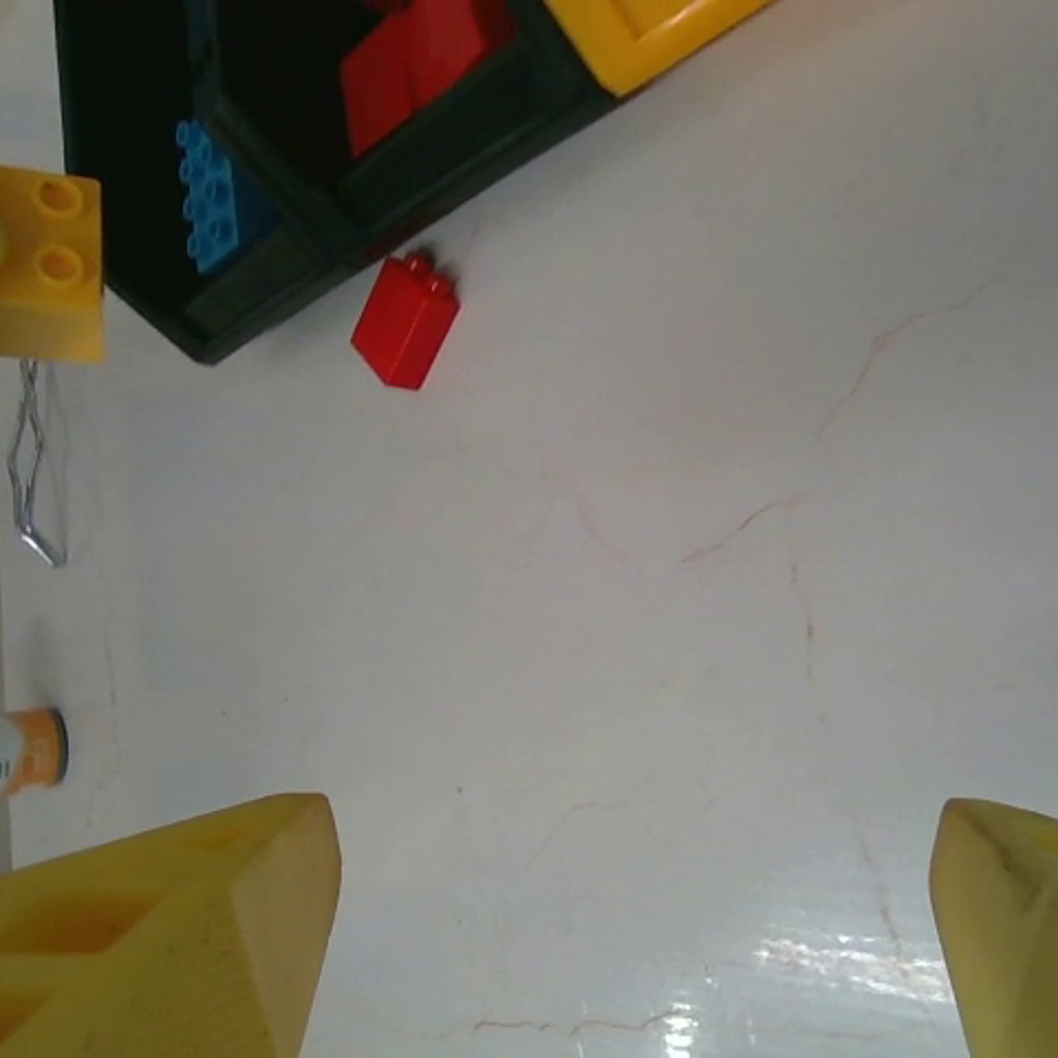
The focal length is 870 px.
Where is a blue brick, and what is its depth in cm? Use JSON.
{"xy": [228, 214], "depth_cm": 33.5}
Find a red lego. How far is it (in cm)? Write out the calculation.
Pixel: (411, 309)
Endpoints: (379, 378), (431, 264)
Size in the image = √((431 - 379)² + (378 - 264)²) = 125 px
Physical size ≈ 4.6 cm
Depth = focal length · physical size / size in the image = 870 · 4.6 / 125 = 32.0 cm
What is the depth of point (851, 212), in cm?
22.1
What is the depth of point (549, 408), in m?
0.29
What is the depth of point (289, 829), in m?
0.08
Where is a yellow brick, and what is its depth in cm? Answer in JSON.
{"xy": [38, 307], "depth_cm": 19.3}
